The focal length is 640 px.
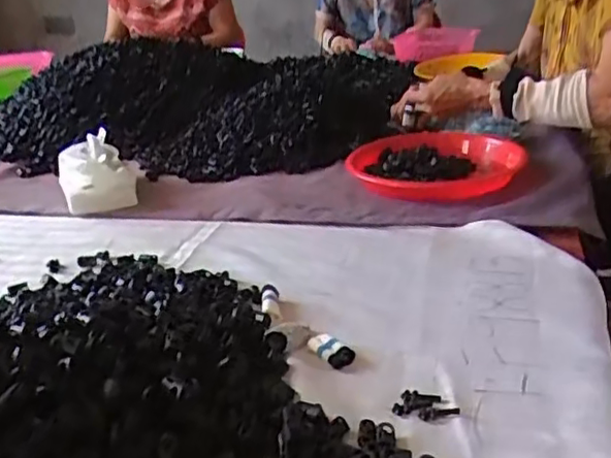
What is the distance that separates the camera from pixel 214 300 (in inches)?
23.19

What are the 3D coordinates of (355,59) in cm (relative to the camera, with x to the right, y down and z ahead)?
(8.9, -30.2, 112.9)

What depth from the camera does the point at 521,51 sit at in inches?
31.81

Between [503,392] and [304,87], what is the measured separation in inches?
24.00

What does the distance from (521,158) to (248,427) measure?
1.618 ft

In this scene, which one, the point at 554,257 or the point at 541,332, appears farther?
the point at 554,257

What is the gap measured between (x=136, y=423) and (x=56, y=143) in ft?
2.65

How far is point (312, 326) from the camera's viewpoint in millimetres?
568

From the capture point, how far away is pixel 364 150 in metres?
0.82

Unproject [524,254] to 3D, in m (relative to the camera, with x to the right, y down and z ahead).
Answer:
(0.214, 0.025, 0.610)

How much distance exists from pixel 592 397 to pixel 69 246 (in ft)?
1.97

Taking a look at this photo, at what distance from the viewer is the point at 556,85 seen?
0.69m

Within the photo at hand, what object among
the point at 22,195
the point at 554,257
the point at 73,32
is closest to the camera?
the point at 554,257

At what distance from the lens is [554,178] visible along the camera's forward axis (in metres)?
0.74

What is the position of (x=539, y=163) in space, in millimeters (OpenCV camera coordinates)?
(276, -77, 738)

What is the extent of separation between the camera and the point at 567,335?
19.69 inches

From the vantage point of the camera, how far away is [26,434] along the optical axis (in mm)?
371

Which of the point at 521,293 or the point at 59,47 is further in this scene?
the point at 59,47

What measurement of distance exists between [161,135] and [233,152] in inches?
7.70

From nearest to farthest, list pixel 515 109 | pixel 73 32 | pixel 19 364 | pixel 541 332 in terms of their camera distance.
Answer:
1. pixel 19 364
2. pixel 541 332
3. pixel 515 109
4. pixel 73 32

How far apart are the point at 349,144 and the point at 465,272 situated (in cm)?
33.8

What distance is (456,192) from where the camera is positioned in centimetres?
71.0

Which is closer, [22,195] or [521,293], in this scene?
[521,293]
